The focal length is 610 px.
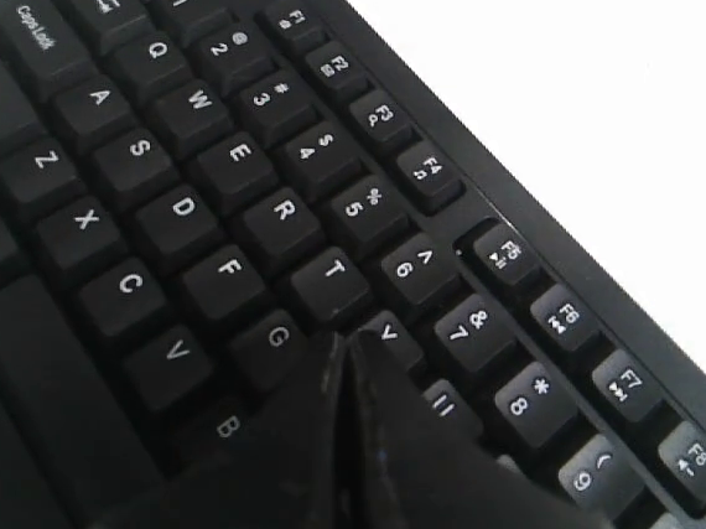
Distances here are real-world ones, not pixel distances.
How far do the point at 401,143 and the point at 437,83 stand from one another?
1.88 inches

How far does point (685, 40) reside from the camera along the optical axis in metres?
0.216

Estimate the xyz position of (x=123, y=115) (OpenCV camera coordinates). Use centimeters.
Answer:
(-5.6, -3.6, 14.6)

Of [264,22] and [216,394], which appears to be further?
[264,22]

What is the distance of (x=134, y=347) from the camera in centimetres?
12.8

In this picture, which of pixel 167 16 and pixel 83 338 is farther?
pixel 167 16

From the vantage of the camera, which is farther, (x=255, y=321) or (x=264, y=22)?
(x=264, y=22)

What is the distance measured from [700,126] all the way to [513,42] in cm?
6.6

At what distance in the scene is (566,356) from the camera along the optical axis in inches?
5.36

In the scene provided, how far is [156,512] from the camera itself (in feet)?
0.186

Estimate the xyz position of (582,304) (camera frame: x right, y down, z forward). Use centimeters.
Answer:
(5.2, 0.9, 14.2)

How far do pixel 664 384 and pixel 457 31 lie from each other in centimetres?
12.5

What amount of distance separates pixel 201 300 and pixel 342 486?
0.159ft

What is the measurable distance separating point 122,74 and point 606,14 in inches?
6.50

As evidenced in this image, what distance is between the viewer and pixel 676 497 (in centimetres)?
12.9

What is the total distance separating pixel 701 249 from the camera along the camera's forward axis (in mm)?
182

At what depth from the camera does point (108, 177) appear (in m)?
0.139

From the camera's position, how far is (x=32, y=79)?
0.483 ft

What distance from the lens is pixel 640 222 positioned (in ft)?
0.599

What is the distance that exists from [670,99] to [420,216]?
11.2cm

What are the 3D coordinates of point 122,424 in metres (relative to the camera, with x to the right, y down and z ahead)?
(-0.045, 0.031, 0.121)
